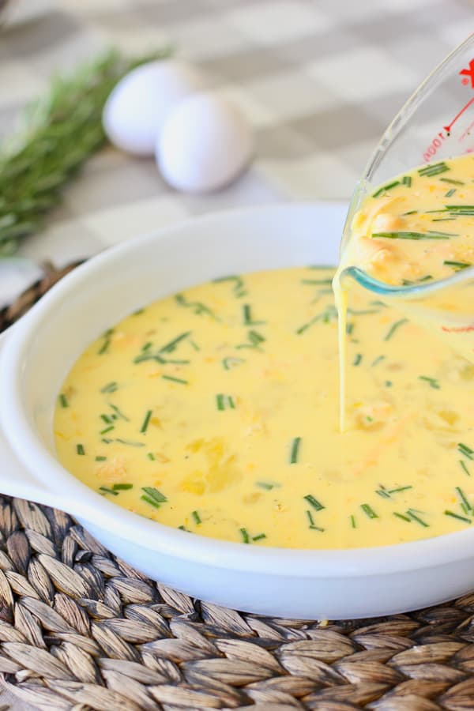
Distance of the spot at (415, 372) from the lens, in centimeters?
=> 55.8cm
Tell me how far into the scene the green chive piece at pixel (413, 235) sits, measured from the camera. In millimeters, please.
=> 513mm
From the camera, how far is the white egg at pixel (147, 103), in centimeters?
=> 73.9cm
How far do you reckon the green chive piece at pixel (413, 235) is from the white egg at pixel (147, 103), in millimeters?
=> 261mm
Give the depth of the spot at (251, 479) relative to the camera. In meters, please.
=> 0.517m
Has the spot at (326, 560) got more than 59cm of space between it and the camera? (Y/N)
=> N
